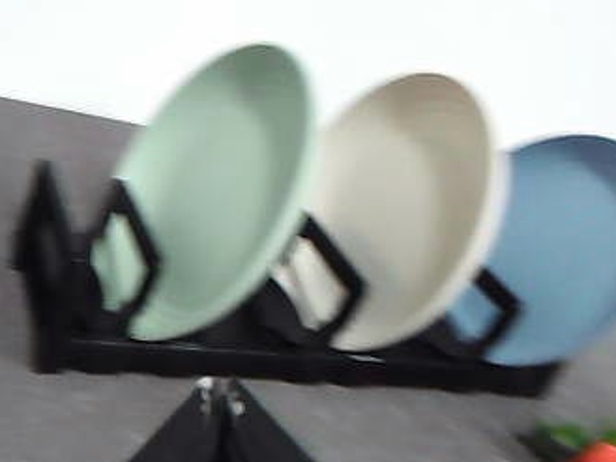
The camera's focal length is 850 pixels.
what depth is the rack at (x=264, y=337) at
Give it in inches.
23.1 in

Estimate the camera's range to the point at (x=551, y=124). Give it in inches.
44.0 in

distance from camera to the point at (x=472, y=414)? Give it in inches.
24.5 in

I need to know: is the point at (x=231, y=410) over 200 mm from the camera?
no

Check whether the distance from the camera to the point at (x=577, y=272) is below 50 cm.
no

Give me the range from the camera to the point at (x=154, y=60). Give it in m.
0.852 m

